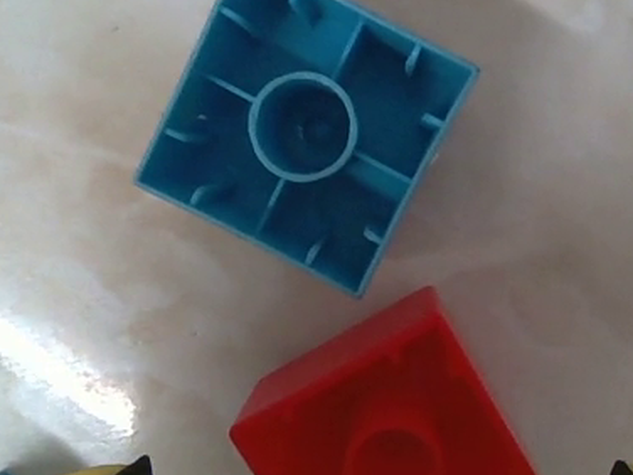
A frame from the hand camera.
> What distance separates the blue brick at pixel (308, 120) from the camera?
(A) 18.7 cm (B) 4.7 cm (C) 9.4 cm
(C)
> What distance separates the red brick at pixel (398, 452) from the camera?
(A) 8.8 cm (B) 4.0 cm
(A)
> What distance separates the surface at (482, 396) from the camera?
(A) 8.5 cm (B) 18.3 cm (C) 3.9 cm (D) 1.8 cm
(A)
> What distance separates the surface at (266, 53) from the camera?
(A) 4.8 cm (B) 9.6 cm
(B)
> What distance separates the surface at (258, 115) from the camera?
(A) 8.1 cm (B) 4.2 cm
(A)
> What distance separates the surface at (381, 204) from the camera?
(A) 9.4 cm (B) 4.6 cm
(A)
